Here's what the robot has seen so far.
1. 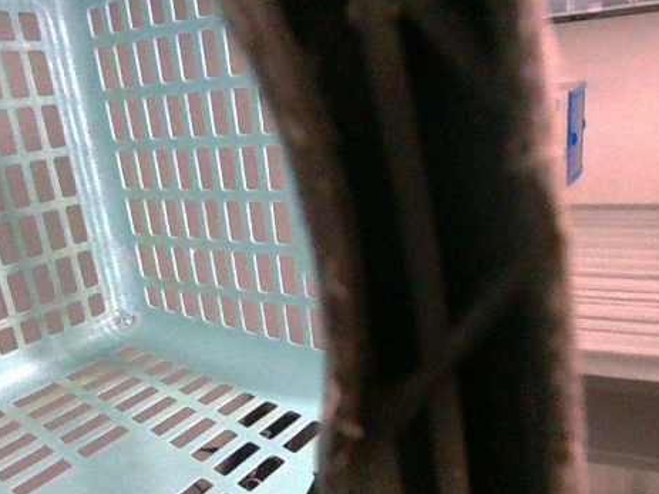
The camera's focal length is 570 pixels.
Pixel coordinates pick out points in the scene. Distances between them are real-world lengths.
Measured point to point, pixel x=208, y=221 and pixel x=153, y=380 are 92 millimeters apart.
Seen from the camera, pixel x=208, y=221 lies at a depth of 305 millimeters.
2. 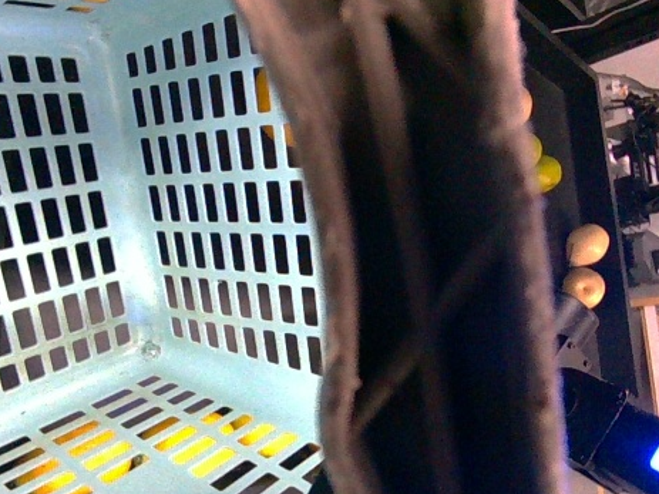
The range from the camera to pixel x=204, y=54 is 286 millimeters.
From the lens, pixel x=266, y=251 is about 293 millimeters away.
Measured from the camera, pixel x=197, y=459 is 267 millimeters away.
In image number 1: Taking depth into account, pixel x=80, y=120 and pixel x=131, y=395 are 154 millimeters apart.
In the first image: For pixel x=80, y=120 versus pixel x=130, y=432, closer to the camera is pixel x=130, y=432.
